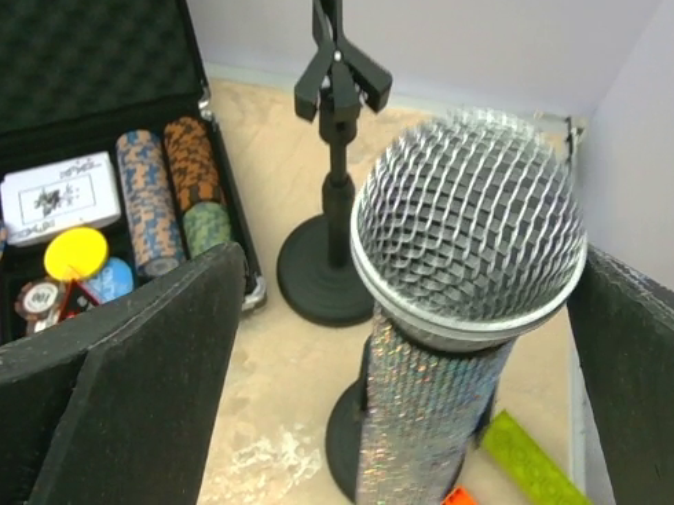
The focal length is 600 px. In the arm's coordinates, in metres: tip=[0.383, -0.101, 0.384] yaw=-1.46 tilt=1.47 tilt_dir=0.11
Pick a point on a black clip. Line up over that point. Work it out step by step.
Black clip: at (358, 77)
Where the gripper would land: (399, 288)
Error right in the picture ≈ -0.017 m
Error up in the picture ≈ 0.171 m
Picture right, in the arm's axes = (cos(yaw), sin(yaw)) = (cos(-1.46), sin(-1.46)) = (0.111, -0.994)
Picture up, in the arm's axes = (-sin(yaw), cos(yaw)) = (0.994, 0.111)
Move = error right × picture right + error up × picture up = -0.017 × (0.111, -0.994) + 0.171 × (0.994, 0.111) = (0.168, 0.036) m
Goal = tip + move = (0.383, -0.101) + (0.168, 0.036) = (0.551, -0.065) m
Length of the move = √(0.168² + 0.036²) = 0.172 m
Lined up already (within 0.02 m)? 0.172 ≥ 0.02, so no
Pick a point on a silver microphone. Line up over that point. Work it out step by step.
Silver microphone: at (466, 219)
Where the gripper would land: (399, 288)
Error right in the picture ≈ 0.011 m
Error up in the picture ≈ 0.002 m
Picture right, in the arm's axes = (cos(yaw), sin(yaw)) = (cos(-1.46), sin(-1.46)) = (0.111, -0.994)
Picture up, in the arm's axes = (-sin(yaw), cos(yaw)) = (0.994, 0.111)
Move = error right × picture right + error up × picture up = 0.011 × (0.111, -0.994) + 0.002 × (0.994, 0.111) = (0.003, -0.011) m
Goal = tip + move = (0.383, -0.101) + (0.003, -0.011) = (0.386, -0.112) m
Length of the move = √(0.003² + (-0.011)²) = 0.011 m
Lined up already (within 0.02 m)? 0.011 < 0.02, so yes
